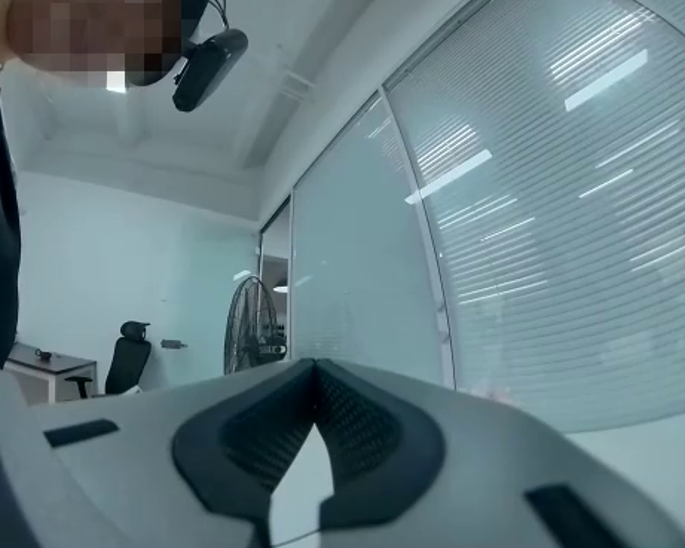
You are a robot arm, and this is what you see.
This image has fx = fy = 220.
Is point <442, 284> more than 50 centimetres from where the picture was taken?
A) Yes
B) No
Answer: A
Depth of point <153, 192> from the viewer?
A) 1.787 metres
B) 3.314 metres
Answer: A
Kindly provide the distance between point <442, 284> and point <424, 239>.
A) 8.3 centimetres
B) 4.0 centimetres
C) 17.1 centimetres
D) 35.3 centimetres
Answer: C
